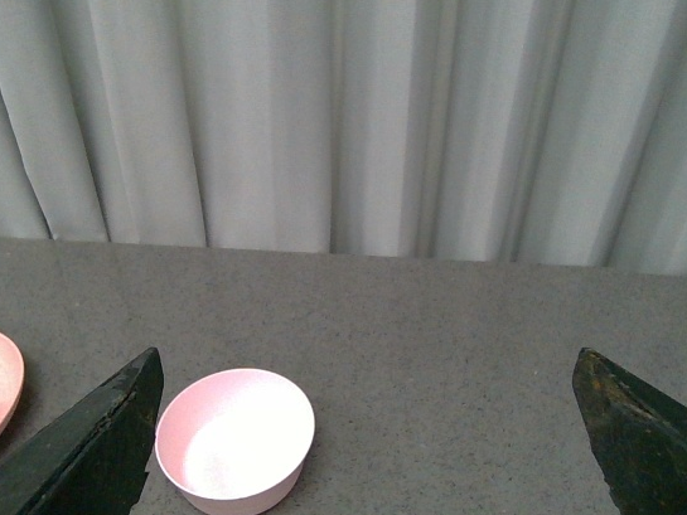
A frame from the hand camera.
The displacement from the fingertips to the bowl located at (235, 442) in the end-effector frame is 7.9 cm left, 28.9 cm down and 21.1 cm forward.
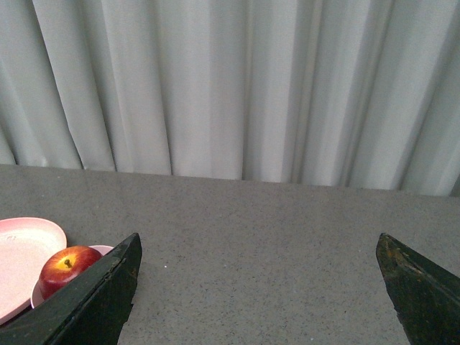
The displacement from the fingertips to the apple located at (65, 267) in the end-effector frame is 21.0 cm left, 20.2 cm down and 16.8 cm forward.
